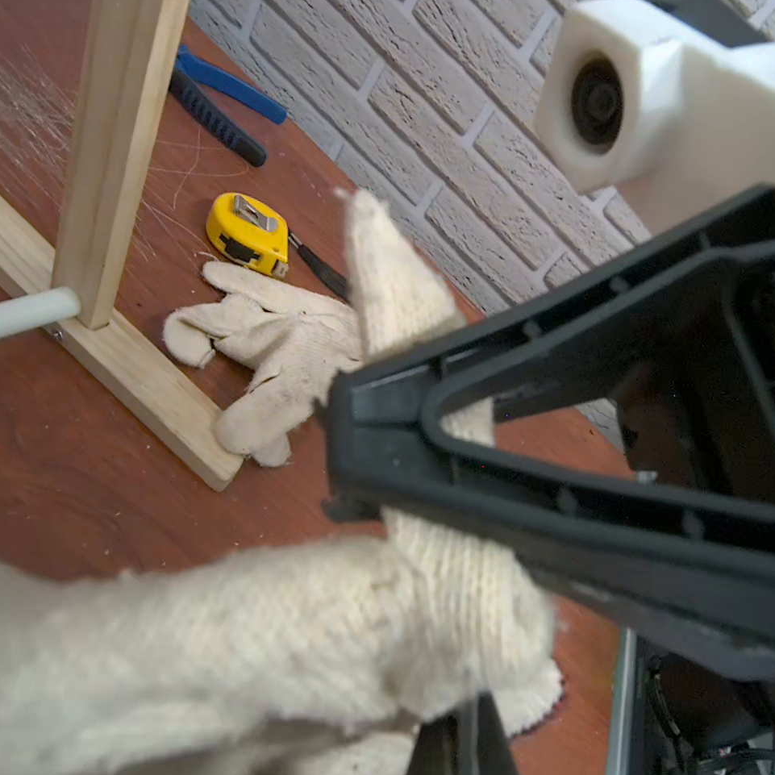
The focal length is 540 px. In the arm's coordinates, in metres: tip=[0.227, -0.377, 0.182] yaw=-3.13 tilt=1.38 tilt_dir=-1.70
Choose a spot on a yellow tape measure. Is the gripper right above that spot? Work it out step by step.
Yellow tape measure: at (246, 231)
Where the gripper would land: (464, 707)
Offset right in the picture ≈ -0.087 m
Offset up in the picture ≈ 0.323 m
Picture right, in the arm's axes = (cos(yaw), sin(yaw)) = (cos(-3.13), sin(-3.13)) = (-1.000, -0.012)
Picture up, in the arm's axes = (-sin(yaw), cos(yaw)) = (0.012, -1.000)
Move = offset right * picture right + offset up * picture up = -0.087 * (-1.000, -0.012) + 0.323 * (0.012, -1.000) = (0.091, -0.322) m
Goal = tip + move = (0.227, -0.377) + (0.091, -0.322) = (0.318, -0.699) m
Distance to move = sqrt(0.091^2 + (-0.322)^2) = 0.335 m
Lined up (within 0.02 m)? 0.335 >= 0.02, so no
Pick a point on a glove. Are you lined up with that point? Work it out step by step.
Glove: at (289, 331)
Where the gripper would land: (464, 707)
Offset right in the picture ≈ -0.036 m
Offset up in the picture ≈ 0.244 m
Picture right, in the arm's axes = (cos(yaw), sin(yaw)) = (cos(-3.13), sin(-3.13)) = (-1.000, -0.012)
Picture up, in the arm's axes = (-sin(yaw), cos(yaw)) = (0.012, -1.000)
Move = offset right * picture right + offset up * picture up = -0.036 * (-1.000, -0.012) + 0.244 * (0.012, -1.000) = (0.039, -0.244) m
Goal = tip + move = (0.227, -0.377) + (0.039, -0.244) = (0.266, -0.621) m
Distance to move = sqrt(0.039^2 + (-0.244)^2) = 0.247 m
Lined up (within 0.02 m)? 0.247 >= 0.02, so no
